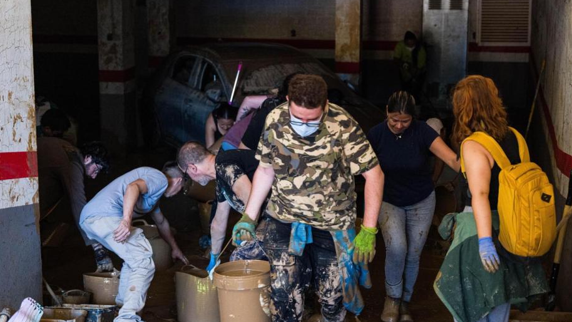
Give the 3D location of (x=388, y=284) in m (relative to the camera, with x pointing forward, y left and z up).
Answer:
(5.90, -0.71, -0.85)

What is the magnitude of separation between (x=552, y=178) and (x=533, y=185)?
300 cm

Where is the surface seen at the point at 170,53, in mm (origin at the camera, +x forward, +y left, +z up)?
(11741, 1582, 1471)

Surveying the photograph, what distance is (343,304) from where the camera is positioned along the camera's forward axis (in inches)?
204

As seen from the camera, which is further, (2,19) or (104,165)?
(104,165)

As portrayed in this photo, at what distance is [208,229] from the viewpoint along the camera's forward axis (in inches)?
315

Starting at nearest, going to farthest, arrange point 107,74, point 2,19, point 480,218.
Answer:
point 480,218
point 2,19
point 107,74

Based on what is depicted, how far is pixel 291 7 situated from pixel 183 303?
10.4 metres

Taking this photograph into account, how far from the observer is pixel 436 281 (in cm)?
458

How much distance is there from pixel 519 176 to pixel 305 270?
4.71 feet

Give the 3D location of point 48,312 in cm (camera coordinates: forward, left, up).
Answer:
(542, 149, -96)

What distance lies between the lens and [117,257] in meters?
7.66

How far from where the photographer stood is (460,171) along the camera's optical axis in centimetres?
513

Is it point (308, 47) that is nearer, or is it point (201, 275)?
point (201, 275)

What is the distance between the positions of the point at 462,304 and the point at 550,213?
67cm

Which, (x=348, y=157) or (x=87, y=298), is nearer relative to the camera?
(x=348, y=157)

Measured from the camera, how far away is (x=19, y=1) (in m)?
5.42

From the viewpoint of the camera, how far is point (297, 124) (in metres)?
4.72

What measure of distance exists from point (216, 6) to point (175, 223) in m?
7.97

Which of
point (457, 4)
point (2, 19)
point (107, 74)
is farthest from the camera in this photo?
point (457, 4)

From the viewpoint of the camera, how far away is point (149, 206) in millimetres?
6052

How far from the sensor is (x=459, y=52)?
15.2 metres

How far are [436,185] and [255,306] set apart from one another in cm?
271
